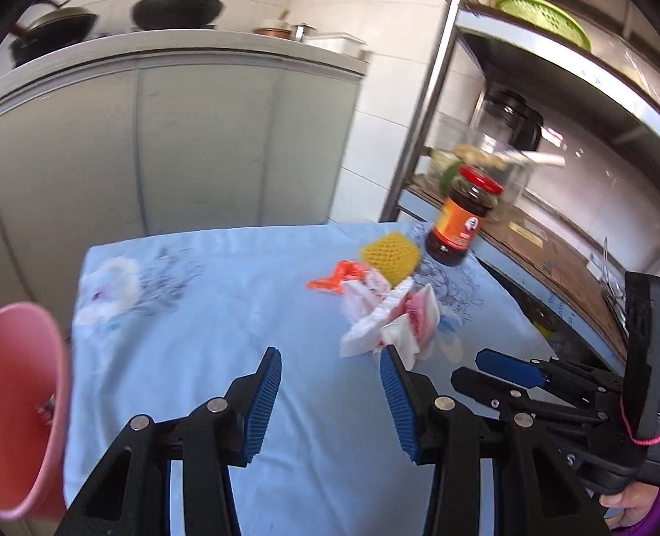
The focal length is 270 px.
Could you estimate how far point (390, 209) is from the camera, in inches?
Roughly 21.1 in.

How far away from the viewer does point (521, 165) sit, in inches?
Looks like 15.7 in.

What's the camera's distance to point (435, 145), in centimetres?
About 45.4 cm.

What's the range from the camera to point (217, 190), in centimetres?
About 72.7 cm.

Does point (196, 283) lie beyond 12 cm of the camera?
Yes

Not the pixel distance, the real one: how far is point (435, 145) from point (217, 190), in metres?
approx 0.591 m

